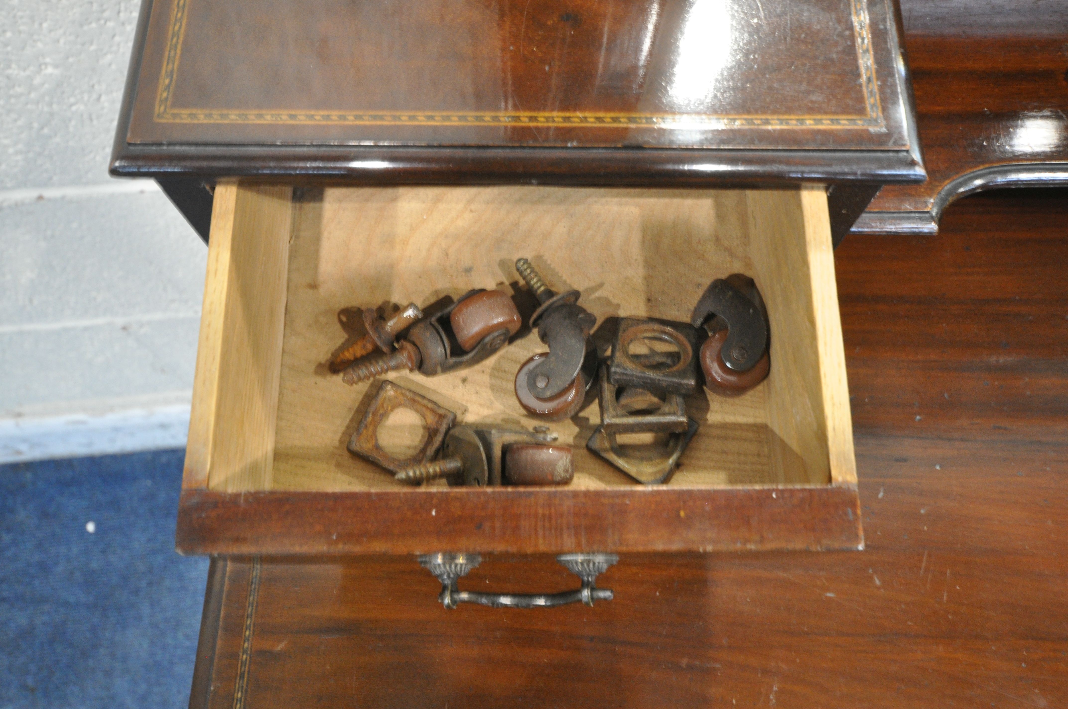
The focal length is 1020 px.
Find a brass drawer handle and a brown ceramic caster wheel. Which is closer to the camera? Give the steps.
Brass drawer handle: at (470, 561), depth: about 38.6 cm
Brown ceramic caster wheel: at (483, 317), depth: about 43.1 cm
Depths: 38.6 < 43.1
Closer to the camera: brass drawer handle
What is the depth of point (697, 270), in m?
0.465
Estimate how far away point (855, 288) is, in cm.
50.3
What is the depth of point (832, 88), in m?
0.388
